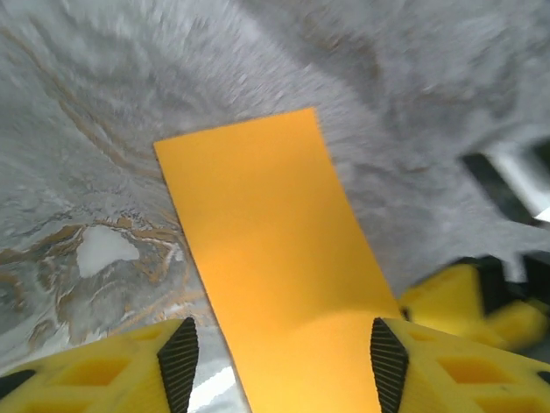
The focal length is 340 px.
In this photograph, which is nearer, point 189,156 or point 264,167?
point 189,156

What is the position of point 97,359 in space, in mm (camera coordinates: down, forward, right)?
(31, 70, -36)

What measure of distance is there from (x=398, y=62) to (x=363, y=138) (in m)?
0.075

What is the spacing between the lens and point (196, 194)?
6.06 inches

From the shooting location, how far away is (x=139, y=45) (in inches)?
5.71

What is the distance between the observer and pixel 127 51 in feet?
0.466

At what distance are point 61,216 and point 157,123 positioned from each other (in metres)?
0.052

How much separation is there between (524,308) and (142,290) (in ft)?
0.486

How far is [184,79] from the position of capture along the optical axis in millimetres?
155

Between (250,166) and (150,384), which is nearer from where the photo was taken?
(150,384)

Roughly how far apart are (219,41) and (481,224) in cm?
26.8

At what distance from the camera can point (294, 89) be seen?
191 mm

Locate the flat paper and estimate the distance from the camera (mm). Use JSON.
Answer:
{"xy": [265, 235], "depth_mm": 173}

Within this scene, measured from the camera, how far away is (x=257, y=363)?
0.542ft

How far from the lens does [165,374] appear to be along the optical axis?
0.238 ft

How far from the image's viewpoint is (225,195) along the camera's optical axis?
16.2 centimetres

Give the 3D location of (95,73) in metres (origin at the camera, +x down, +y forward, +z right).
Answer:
(-0.052, 0.135, -0.070)

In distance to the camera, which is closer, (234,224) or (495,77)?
(234,224)
